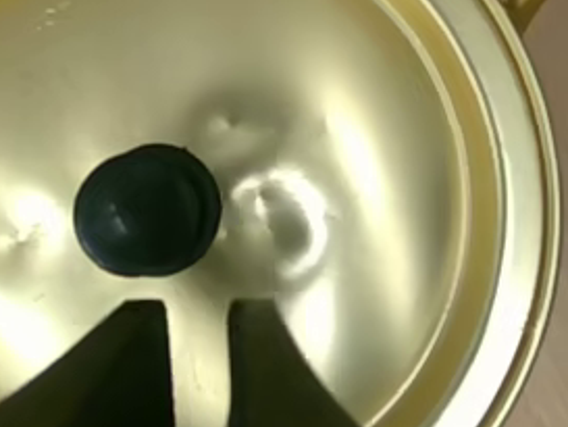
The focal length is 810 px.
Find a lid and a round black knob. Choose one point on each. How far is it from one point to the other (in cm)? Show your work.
Lid: at (177, 67), depth ≈ 17.0 cm
Round black knob: at (150, 207), depth ≈ 14.2 cm
Gap across the image ≈ 2.6 cm
Depth gap = 17.0 − 14.2 = 2.8 cm
Straight-line distance = √(gap across the image² + depth gap²) = √(2.6² + 2.8²) = 3.8 cm
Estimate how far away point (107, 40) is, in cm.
17.2
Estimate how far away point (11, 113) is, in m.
0.172
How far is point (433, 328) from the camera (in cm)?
16.3
